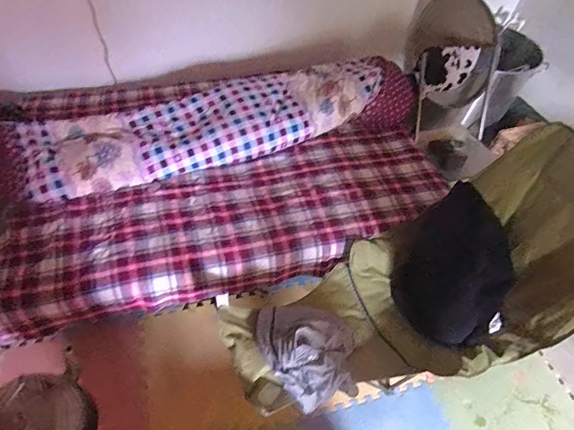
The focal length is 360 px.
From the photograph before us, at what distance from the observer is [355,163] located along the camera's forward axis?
1497 millimetres

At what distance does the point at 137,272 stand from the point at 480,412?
1344mm

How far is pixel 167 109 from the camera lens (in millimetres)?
1435

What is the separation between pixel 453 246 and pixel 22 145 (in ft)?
5.005

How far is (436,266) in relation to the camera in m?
1.228

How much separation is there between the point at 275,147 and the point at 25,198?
916mm

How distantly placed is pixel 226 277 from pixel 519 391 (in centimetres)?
119.8

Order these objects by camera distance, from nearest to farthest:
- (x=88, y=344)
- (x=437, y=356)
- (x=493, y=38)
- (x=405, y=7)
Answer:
(x=437, y=356), (x=88, y=344), (x=493, y=38), (x=405, y=7)

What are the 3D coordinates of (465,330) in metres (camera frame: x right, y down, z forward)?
(0.552, 0.360, 1.121)

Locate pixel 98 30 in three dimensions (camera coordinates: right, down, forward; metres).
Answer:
(-0.807, -0.787, 1.524)

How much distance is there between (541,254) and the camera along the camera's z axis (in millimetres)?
1139

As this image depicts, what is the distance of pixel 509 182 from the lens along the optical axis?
1224 millimetres

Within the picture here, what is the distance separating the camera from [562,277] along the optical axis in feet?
3.538

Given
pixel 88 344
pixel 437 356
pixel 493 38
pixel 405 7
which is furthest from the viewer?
pixel 405 7

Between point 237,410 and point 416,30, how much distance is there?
189.5 cm

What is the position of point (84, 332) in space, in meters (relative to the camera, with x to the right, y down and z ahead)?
(-0.789, 0.460, 1.305)

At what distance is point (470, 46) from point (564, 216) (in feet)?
2.680

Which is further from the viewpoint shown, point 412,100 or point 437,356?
point 412,100

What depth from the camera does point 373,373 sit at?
1.043m

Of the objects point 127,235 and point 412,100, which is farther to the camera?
point 412,100

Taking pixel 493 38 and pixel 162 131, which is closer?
pixel 162 131

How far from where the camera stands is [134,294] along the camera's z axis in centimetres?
110.1

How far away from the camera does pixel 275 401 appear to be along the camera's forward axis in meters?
0.903
